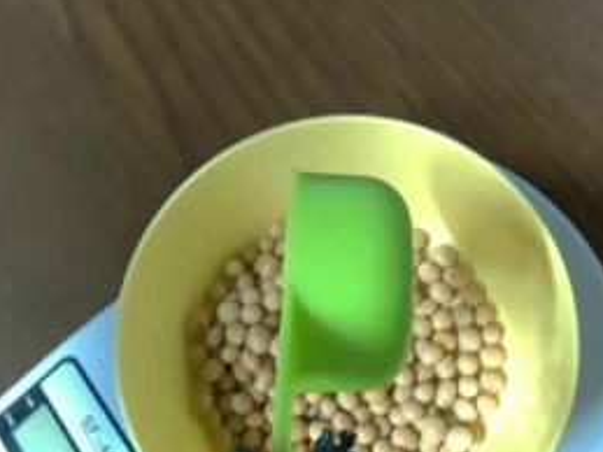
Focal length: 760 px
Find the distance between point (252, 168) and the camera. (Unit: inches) 8.5
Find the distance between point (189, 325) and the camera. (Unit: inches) 9.0
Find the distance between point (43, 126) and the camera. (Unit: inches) 12.7
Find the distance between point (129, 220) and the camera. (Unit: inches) 11.9
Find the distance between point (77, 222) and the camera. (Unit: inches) 12.1
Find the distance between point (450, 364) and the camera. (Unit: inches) 8.7
